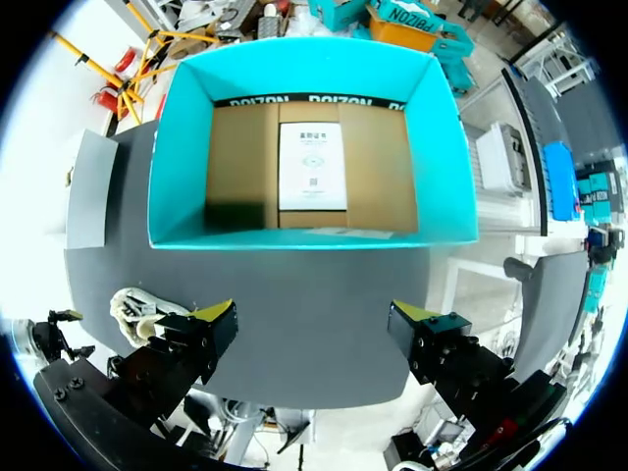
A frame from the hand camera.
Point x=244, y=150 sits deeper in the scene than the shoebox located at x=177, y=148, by 10.6 cm.
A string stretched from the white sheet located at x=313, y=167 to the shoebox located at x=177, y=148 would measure 22.6 cm.
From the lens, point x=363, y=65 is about 23.6 cm away.
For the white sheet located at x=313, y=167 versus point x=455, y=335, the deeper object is the white sheet located at x=313, y=167.
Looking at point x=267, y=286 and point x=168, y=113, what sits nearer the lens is point x=168, y=113.
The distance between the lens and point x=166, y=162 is 21.5 cm.
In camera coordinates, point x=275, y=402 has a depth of 35.3 cm.
